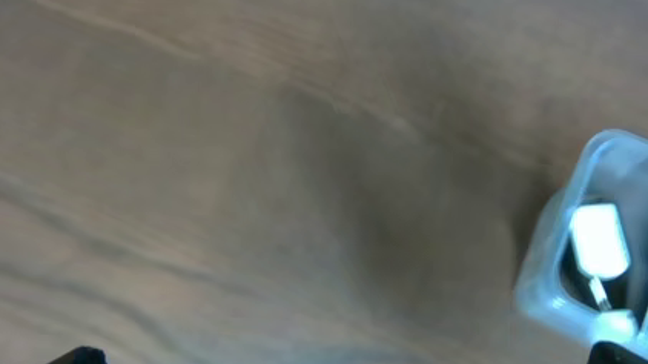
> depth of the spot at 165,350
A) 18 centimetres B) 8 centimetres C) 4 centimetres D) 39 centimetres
D
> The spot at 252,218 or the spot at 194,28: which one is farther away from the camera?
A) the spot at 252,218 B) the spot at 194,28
B
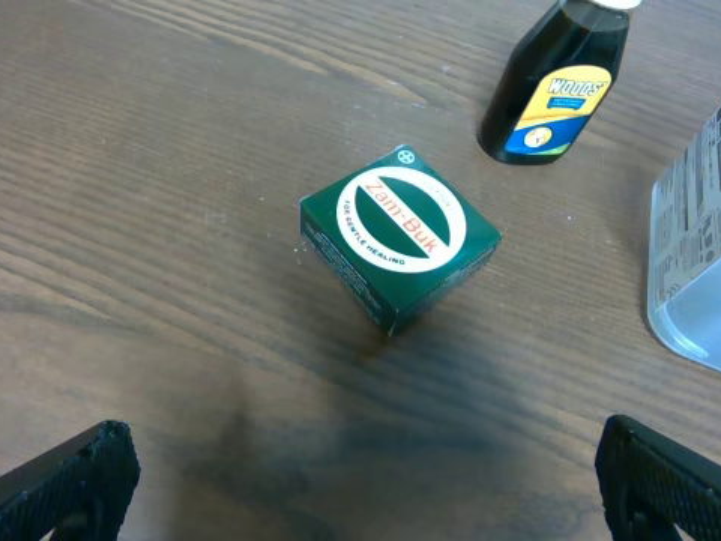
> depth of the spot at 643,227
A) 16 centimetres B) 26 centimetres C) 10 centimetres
B
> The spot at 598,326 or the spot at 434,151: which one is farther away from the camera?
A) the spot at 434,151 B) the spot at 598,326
A
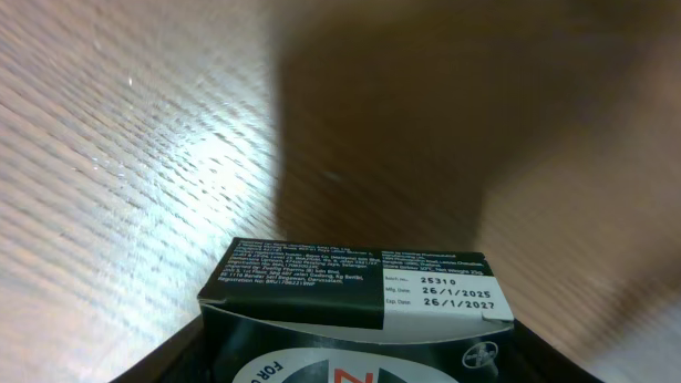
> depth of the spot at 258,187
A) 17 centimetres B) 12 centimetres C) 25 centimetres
B
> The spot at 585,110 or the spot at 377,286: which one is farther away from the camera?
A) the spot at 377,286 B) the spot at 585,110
B
